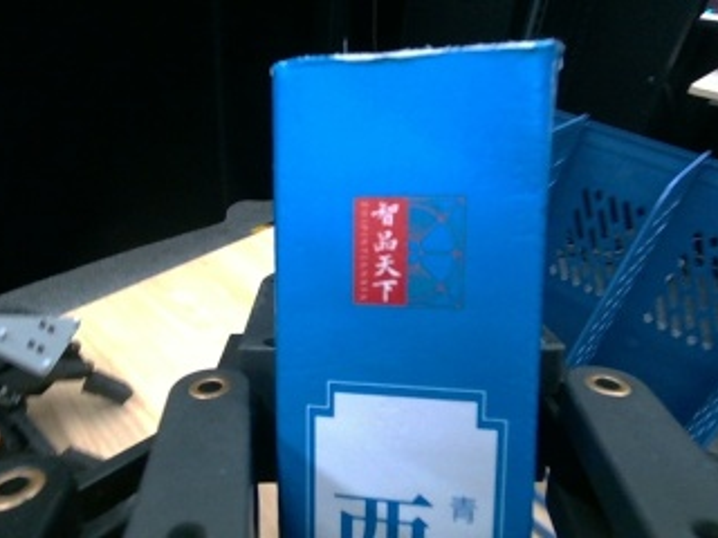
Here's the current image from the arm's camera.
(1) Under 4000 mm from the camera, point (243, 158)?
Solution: yes
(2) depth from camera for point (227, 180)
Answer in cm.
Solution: roughly 165.8 cm
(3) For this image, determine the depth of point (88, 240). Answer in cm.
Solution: roughly 141.2 cm
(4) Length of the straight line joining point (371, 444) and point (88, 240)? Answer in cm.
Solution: roughly 157.2 cm
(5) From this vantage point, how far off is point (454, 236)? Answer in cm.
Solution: roughly 6.3 cm
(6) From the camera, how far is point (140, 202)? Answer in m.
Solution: roughly 1.471 m
